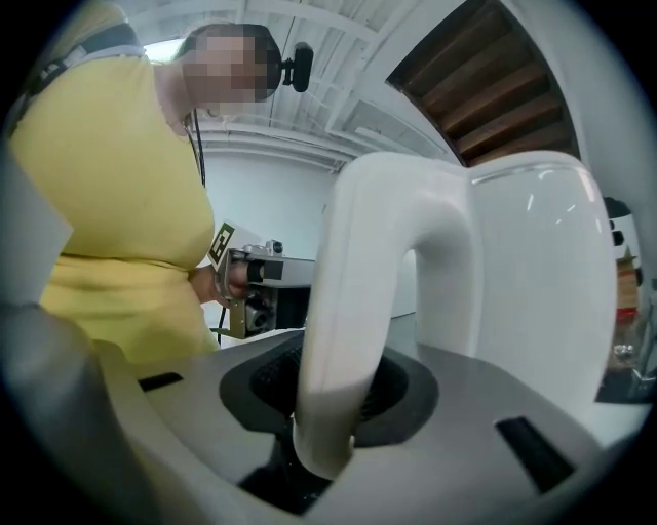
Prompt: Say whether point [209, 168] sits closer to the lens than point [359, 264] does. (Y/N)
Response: N.

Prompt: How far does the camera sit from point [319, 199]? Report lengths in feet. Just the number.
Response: 6.9

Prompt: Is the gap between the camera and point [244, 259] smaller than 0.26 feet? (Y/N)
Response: N.

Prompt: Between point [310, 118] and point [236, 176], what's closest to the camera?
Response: point [310, 118]

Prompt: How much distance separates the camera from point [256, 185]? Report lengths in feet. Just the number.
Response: 6.0

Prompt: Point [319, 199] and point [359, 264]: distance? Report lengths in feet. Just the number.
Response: 7.2

